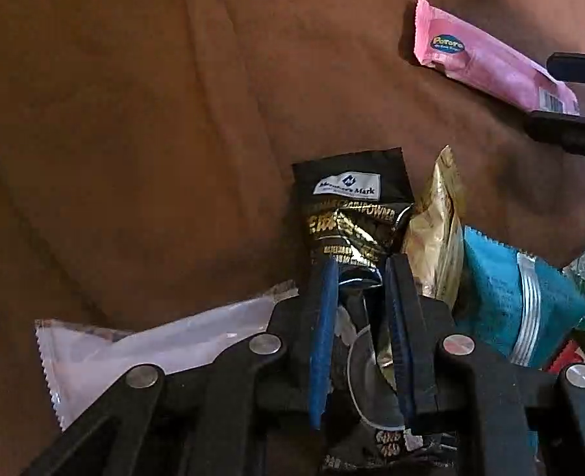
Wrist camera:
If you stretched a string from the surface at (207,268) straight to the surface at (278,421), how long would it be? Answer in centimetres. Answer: Around 12.5 centimetres, point to point.
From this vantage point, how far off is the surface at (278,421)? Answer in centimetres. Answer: That's 7.4 centimetres.
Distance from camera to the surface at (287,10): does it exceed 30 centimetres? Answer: nope
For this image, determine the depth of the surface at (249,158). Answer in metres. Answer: I'd estimate 0.194 metres.
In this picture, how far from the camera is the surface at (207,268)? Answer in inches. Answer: That's 7.5 inches.
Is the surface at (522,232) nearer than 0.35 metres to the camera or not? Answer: yep
